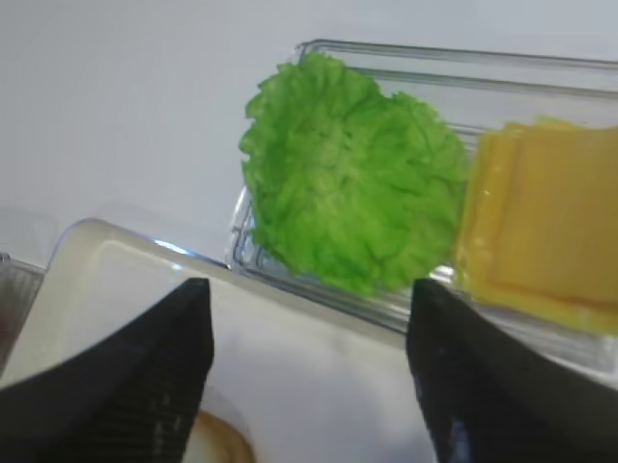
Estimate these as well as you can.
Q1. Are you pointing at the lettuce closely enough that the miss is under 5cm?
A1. yes

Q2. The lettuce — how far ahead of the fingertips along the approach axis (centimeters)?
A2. about 14.9cm

